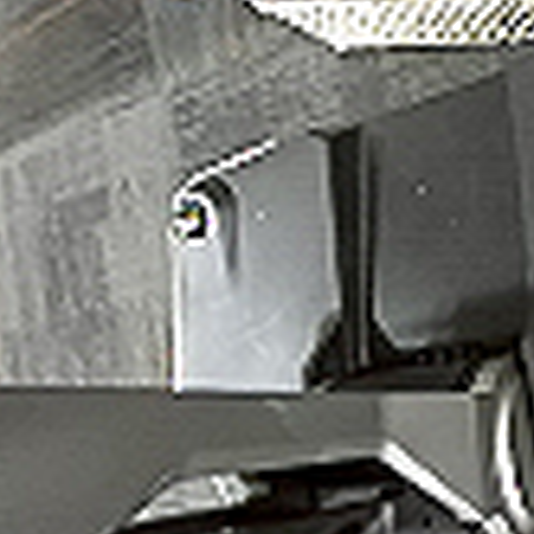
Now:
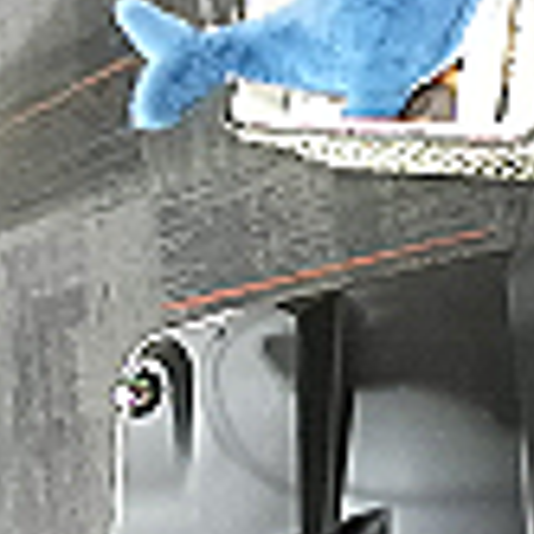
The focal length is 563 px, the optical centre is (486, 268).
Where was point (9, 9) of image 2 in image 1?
out of view
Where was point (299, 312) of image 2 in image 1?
[330, 136]
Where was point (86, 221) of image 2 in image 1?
[101, 124]
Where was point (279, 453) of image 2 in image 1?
[319, 252]
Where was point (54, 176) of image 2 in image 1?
[66, 83]
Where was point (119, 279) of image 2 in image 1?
[139, 175]
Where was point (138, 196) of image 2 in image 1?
[151, 94]
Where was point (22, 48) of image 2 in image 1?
out of view
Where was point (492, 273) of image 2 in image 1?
[493, 89]
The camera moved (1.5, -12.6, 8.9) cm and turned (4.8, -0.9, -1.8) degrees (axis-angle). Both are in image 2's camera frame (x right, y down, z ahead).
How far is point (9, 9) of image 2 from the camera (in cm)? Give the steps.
Same point in image 1: out of view, so can't triangulate
Depth by eye ≈ 113.8 cm
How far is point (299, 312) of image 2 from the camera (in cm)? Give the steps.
Same point in image 1: (330, 136)
Lens distortion: small
With the camera's turn undone = (330, 136) rotated by (-4.8, 0.9, 1.8) degrees = (345, 181)
Disparity in y = 181 - 312 = -131 px
Pixels from centre = 181 - 268 = -87 px
Depth = (focal length · move down - pixels from centre · move ahead) / disparity = (563 · (-12.6) - (-87) · 8.9) / (-131) = (-7093.8 - (-774.3)) / (-131) = -6319.5 / (-131) = 48.2 cm
